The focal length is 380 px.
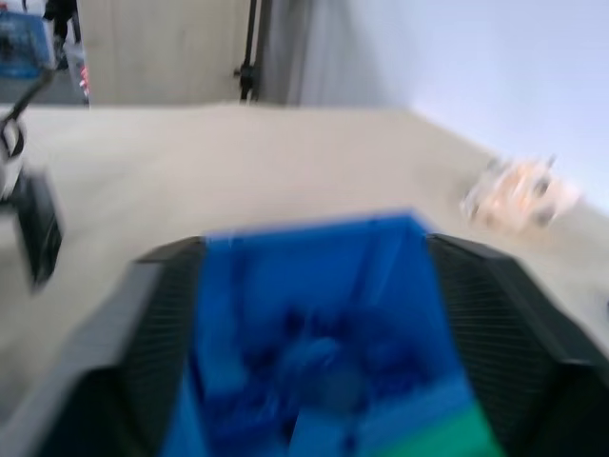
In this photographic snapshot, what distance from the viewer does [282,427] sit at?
0.18m

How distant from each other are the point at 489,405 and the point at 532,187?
41.2 centimetres

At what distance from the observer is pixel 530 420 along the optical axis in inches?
2.49

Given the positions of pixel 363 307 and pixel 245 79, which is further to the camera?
pixel 245 79

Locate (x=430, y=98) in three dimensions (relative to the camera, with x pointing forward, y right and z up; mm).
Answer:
(800, 280, 275)

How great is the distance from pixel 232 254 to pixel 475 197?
365mm

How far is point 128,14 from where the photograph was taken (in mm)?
945

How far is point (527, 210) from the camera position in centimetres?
41.6

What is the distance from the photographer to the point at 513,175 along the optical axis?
1.401ft

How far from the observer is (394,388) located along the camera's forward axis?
0.720 ft

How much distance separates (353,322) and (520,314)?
20.1 cm

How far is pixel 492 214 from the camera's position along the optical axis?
442 millimetres

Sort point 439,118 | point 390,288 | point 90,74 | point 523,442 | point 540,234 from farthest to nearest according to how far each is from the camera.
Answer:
point 90,74, point 439,118, point 540,234, point 390,288, point 523,442

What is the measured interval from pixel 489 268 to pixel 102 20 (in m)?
1.14

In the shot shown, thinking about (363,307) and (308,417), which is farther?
(363,307)

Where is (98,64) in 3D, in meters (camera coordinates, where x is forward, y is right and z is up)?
(0.993, -0.535, 0.434)

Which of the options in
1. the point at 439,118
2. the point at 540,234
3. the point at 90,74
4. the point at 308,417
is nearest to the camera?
the point at 308,417

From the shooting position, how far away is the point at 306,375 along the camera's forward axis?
0.22 m

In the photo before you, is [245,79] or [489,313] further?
[245,79]

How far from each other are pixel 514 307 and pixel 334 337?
19.0 centimetres

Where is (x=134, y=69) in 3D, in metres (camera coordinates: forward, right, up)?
(1.033, -0.455, 0.435)

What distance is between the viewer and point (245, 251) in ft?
0.68

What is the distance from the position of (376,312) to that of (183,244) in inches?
8.07
